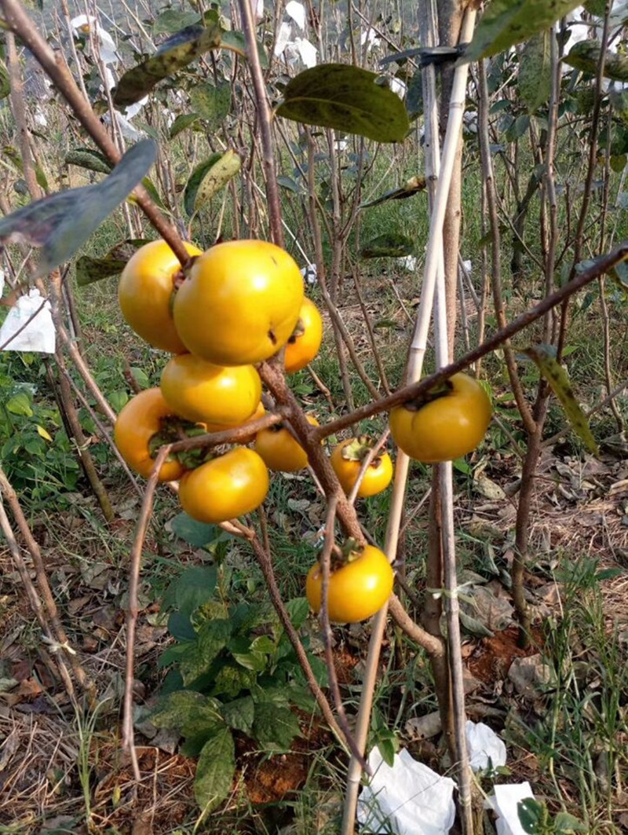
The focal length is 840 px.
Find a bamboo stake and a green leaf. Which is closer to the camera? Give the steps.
Bamboo stake: pixel (411, 373), depth ≈ 97.6 cm
Green leaf: pixel (345, 102), depth ≈ 73.7 cm
Compare the depths: 73.7 < 97.6
Closer to the camera: green leaf
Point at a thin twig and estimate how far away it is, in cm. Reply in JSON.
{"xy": [134, 608], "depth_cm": 65.1}
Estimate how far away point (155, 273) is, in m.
0.634
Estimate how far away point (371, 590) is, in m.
0.769
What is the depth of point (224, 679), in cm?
136.4
